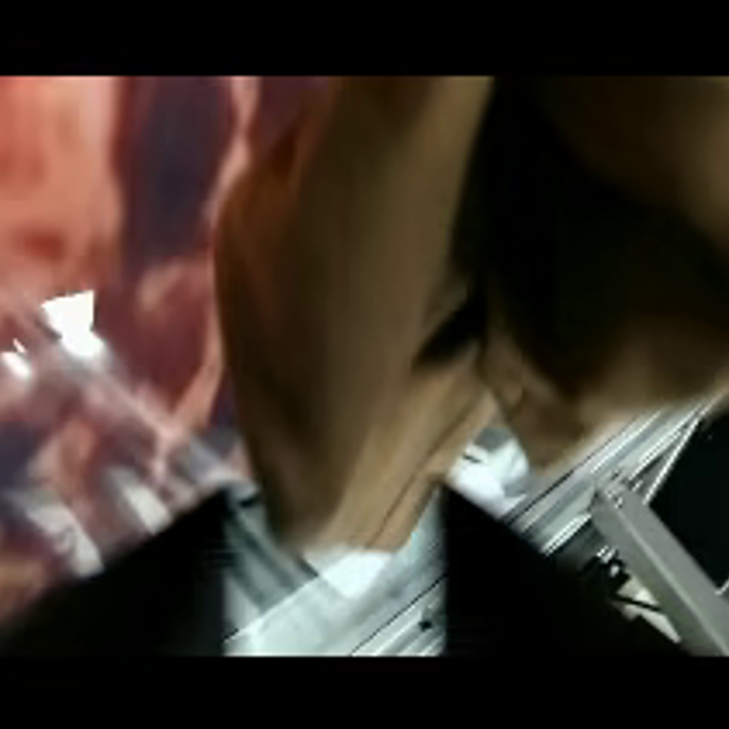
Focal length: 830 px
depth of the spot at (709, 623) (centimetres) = 39
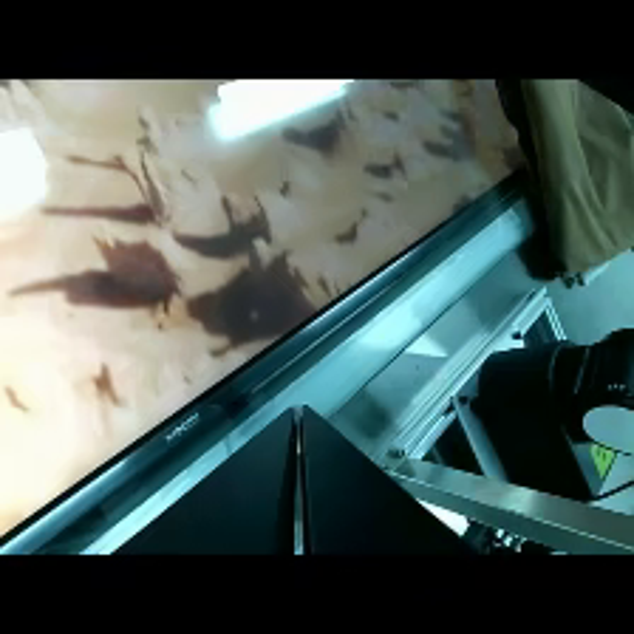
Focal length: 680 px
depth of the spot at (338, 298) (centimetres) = 56
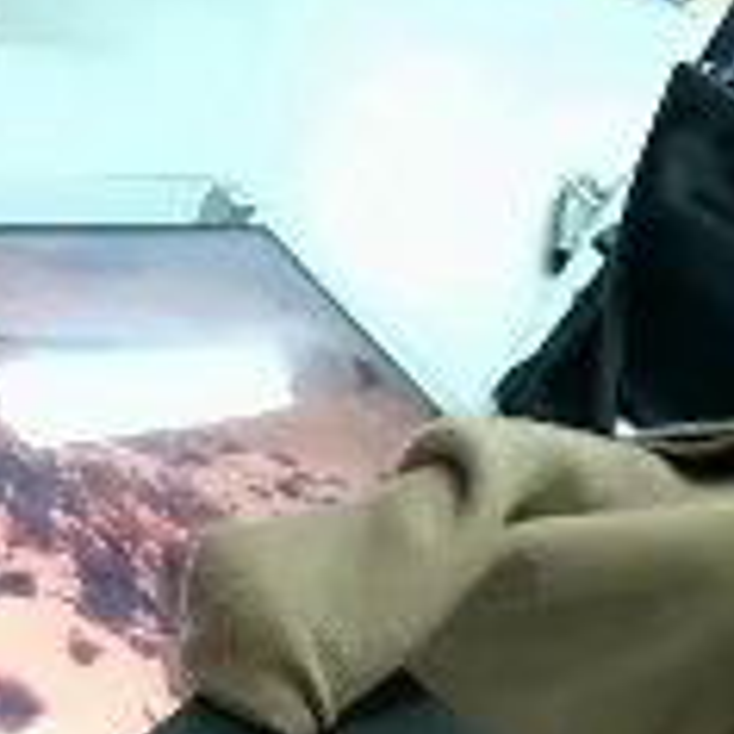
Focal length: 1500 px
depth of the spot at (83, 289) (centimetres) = 125
